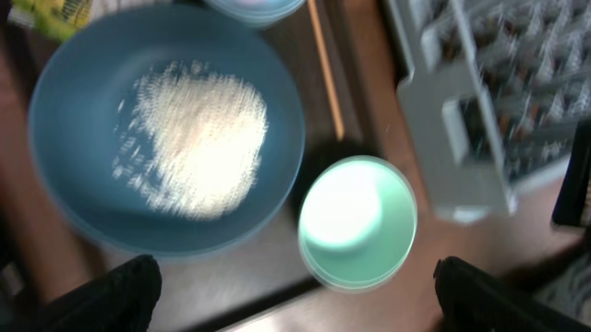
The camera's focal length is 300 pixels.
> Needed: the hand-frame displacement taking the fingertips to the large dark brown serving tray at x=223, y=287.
The end effector reaches the large dark brown serving tray with its fingertips after moving 71 mm left, 158 mm down and 136 mm forward.
